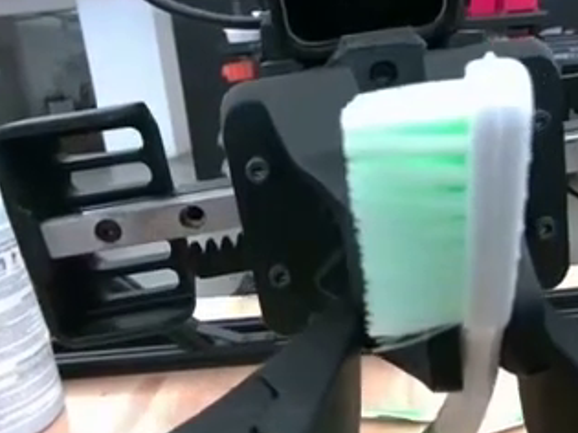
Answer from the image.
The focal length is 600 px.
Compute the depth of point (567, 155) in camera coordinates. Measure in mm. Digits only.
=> 143
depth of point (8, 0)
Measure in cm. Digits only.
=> 557.7
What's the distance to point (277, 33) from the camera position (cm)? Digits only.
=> 16.1
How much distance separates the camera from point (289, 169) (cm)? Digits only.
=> 13.1
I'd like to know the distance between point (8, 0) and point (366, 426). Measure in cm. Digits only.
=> 604.6
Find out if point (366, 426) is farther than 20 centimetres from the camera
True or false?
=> true
